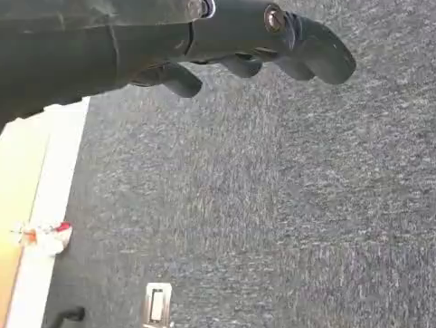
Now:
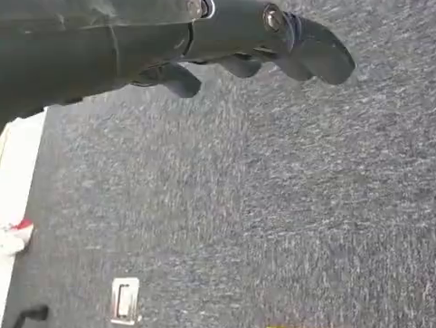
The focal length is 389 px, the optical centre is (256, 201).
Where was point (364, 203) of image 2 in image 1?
[404, 214]
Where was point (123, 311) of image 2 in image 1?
[156, 316]
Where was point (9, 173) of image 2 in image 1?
[50, 177]
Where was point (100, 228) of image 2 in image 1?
[135, 233]
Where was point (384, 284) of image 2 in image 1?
[426, 300]
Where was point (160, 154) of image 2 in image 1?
[193, 160]
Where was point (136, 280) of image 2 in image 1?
[168, 285]
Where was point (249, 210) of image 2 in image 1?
[282, 218]
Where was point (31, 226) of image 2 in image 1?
[70, 229]
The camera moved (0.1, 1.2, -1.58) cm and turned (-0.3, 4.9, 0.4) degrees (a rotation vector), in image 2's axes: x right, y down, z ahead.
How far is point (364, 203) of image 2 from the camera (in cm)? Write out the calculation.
Match in image 1: (404, 214)
Lens distortion: small
With the camera's turn undone = (404, 214) rotated by (0.3, -4.9, -0.4) degrees = (367, 211)
Shift in y = 211 - 203 = 8 px, too small to triangulate
Estimated depth ≈ 60.6 cm
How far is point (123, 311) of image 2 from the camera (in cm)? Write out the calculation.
Match in image 1: (156, 316)
Lens distortion: small
With the camera's turn undone = (156, 316) rotated by (0.3, -4.9, -0.4) degrees = (121, 318)
Shift in y = 318 - 311 = 7 px, too small to triangulate
Estimated depth ≈ 95.2 cm
